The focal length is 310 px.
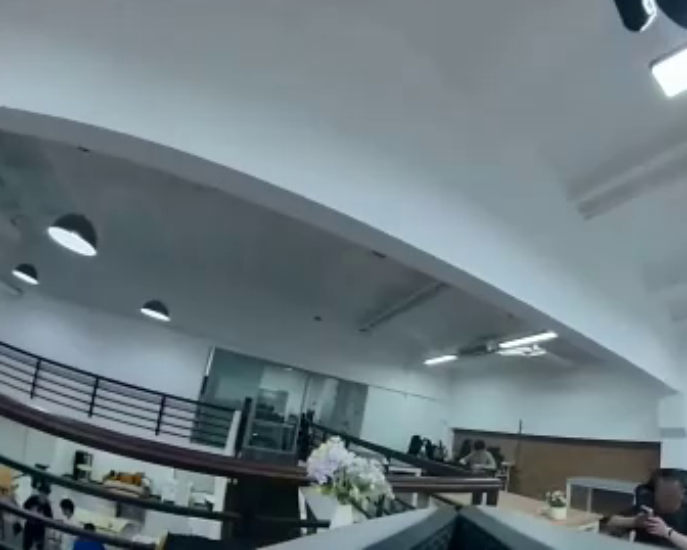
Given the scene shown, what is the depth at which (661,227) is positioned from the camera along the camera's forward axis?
215.3 cm

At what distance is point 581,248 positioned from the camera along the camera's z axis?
226.8 cm

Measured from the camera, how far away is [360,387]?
21.967ft

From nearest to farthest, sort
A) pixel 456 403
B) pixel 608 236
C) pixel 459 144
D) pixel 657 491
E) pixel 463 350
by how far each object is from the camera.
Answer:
pixel 657 491 < pixel 459 144 < pixel 608 236 < pixel 463 350 < pixel 456 403

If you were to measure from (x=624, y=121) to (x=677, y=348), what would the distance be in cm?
340.6

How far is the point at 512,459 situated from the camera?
4620 millimetres

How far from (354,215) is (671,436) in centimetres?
484.4

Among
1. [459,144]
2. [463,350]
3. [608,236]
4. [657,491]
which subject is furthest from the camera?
[463,350]

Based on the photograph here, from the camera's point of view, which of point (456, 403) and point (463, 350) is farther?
point (456, 403)

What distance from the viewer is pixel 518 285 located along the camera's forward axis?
1.813 metres

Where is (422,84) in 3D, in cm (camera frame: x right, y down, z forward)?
(47.9, -143.7, 221.3)

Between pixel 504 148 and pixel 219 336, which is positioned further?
pixel 219 336

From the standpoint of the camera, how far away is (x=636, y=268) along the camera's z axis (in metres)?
2.627

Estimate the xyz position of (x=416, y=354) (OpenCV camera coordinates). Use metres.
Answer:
(1.536, 1.732, 6.569)

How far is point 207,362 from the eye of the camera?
6361 mm

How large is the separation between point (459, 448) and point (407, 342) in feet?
8.607

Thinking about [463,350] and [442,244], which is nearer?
[442,244]

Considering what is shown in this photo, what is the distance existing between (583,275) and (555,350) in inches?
114.89

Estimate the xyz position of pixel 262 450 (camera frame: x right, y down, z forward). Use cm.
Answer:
(-195.1, 360.0, 623.4)

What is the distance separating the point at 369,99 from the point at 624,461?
217.21 inches

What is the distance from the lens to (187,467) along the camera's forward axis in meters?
1.064

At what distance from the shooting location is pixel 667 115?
150.5 centimetres

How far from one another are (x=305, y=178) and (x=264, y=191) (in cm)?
19.9
